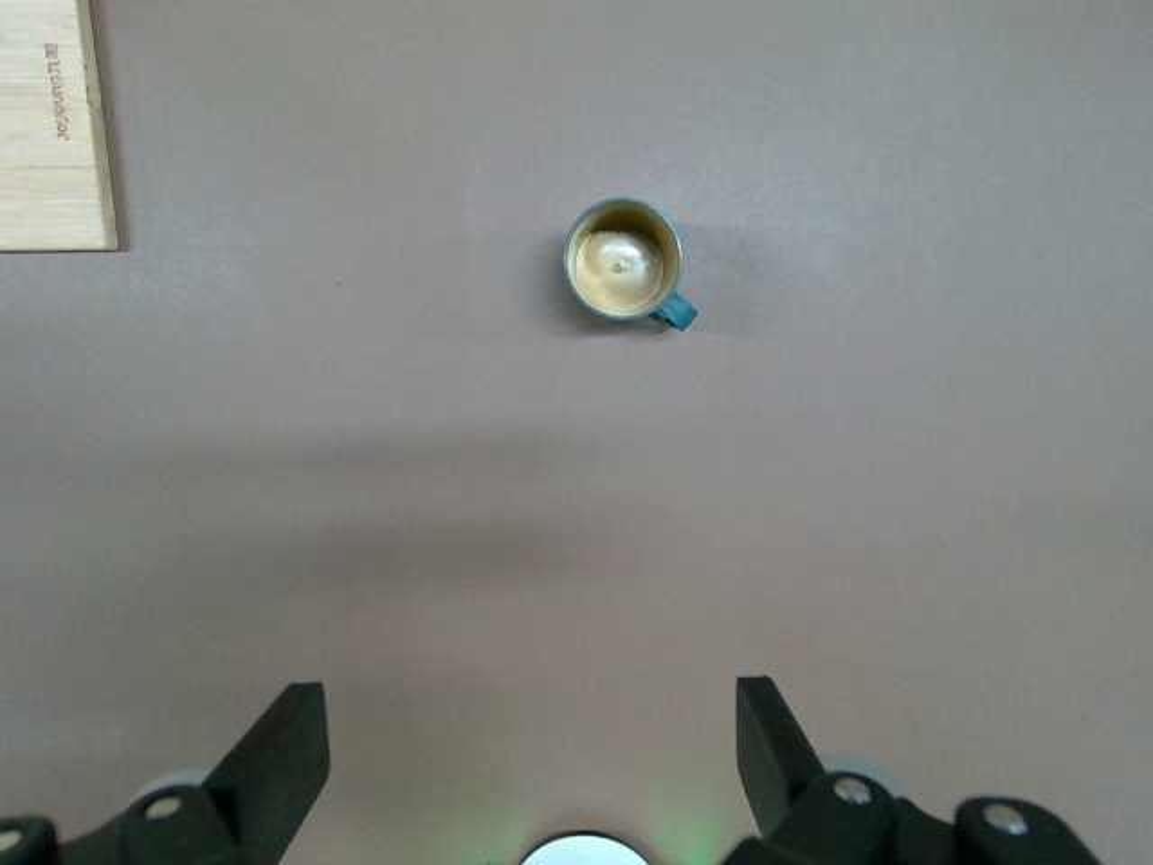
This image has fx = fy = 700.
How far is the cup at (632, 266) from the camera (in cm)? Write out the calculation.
Real span ≈ 9.0 cm
Edges: (624, 319), (643, 202)
Apparent span = sqrt((643 - 624)^2 + (319 - 202)^2) = 119 px
Depth = focal length * real span / apparent span = 700 * 9.0 / 119 = 52.9 cm
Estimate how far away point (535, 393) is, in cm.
59.3
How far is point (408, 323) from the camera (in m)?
0.586
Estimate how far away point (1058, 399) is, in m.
0.577
